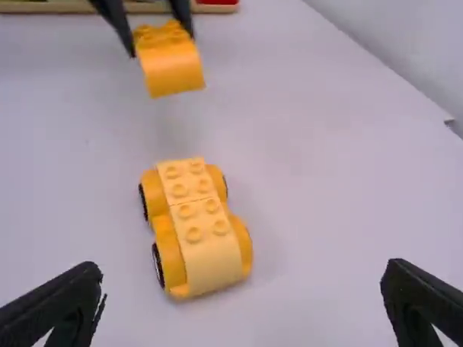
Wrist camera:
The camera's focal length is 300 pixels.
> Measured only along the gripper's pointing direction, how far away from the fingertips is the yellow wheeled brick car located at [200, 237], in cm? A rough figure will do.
Around 7cm
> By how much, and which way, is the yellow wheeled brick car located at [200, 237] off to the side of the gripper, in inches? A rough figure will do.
Left by 1in
